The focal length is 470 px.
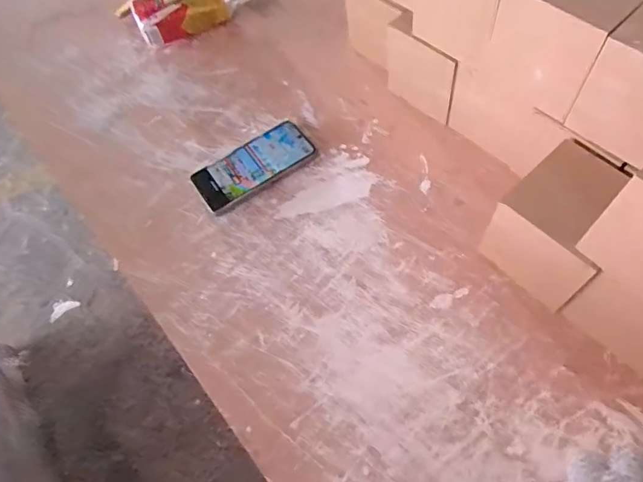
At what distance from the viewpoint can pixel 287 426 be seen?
478mm

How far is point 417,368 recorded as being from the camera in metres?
0.49

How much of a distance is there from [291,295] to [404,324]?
0.13m

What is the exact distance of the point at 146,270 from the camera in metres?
0.59

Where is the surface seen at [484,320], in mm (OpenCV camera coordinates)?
(180, 88, 506)

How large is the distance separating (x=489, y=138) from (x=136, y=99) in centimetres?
49.7

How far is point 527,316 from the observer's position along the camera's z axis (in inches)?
19.75

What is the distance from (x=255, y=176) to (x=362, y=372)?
0.949 ft

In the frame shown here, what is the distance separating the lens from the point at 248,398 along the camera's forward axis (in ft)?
1.63

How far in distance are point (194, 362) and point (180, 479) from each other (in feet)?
2.75

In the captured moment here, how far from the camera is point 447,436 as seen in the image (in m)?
0.45

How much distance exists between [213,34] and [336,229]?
1.326 feet

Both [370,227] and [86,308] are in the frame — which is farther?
[86,308]

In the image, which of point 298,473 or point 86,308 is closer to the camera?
point 298,473

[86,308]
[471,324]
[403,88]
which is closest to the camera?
[471,324]

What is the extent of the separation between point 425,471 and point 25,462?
1062 millimetres

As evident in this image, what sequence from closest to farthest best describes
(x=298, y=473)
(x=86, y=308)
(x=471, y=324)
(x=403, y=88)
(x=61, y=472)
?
(x=298, y=473), (x=471, y=324), (x=403, y=88), (x=61, y=472), (x=86, y=308)

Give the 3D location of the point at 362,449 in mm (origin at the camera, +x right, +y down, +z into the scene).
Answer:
(41, 205, 457)

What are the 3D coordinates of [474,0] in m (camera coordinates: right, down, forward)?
(0.156, -0.244, 0.468)

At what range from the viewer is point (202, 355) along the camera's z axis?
1.714 feet

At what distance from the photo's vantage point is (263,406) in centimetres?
49.1

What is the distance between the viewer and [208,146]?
656 millimetres

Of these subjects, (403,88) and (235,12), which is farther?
(235,12)
